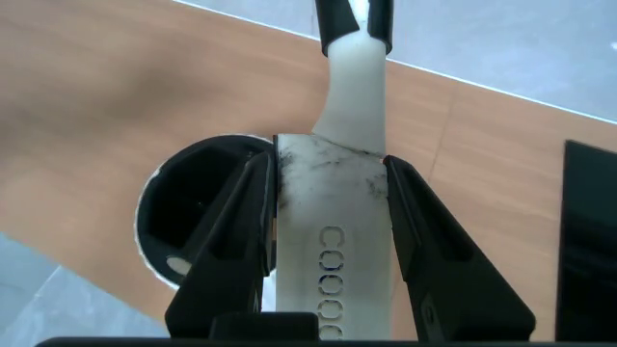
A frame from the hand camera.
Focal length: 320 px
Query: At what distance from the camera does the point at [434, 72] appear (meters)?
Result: Depth: 0.584 m.
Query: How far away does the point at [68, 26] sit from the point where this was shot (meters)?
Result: I'd estimate 0.763 m.
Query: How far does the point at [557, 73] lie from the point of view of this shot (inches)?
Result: Looks like 19.4 in.
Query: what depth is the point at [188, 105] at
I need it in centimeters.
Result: 59.1 cm or so.
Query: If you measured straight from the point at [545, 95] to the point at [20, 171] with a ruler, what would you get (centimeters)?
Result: About 88.8 cm apart.
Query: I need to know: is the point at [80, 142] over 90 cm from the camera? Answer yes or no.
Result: no
